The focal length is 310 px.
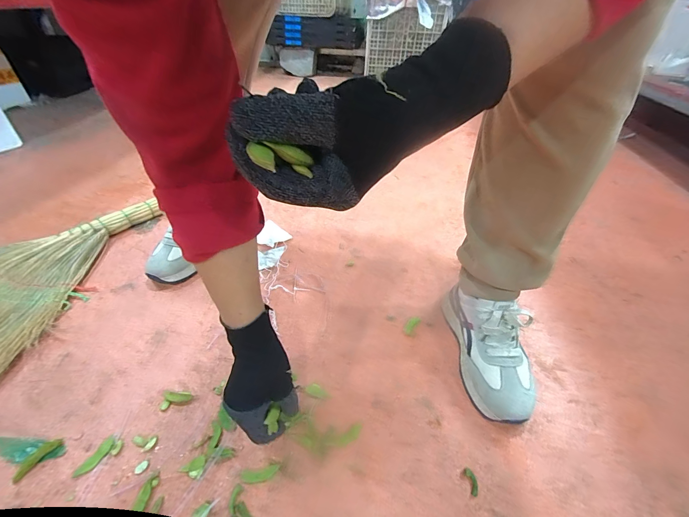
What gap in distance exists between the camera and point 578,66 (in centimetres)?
24.7

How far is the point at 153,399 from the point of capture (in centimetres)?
44.8

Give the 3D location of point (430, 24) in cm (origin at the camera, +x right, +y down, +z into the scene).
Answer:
(46.1, -125.8, 164.7)

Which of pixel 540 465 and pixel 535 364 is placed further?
pixel 535 364

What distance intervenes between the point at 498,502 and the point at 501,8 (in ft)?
1.57

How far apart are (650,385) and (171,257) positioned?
2.829 feet

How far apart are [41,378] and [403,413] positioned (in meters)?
0.56

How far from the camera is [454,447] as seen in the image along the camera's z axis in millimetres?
406

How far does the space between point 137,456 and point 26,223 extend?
0.78 metres

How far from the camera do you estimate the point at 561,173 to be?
316 mm

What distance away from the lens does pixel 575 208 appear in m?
0.35

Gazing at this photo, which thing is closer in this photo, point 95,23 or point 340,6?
point 95,23

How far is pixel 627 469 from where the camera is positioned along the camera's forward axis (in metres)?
0.38

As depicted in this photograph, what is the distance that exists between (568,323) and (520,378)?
227 millimetres

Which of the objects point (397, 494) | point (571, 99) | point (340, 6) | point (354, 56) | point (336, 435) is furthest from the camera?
point (354, 56)

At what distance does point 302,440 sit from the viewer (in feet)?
1.33

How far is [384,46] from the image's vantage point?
5.744 ft

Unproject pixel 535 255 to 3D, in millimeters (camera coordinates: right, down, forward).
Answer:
(245, -4, 393)

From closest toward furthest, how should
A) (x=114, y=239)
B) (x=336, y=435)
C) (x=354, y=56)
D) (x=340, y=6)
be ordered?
(x=336, y=435), (x=114, y=239), (x=340, y=6), (x=354, y=56)

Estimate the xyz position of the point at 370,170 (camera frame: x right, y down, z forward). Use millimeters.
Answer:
(16, -53, 185)

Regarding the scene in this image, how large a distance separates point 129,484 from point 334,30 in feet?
7.99

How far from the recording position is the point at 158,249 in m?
0.63

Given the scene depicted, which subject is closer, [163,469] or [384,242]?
[163,469]
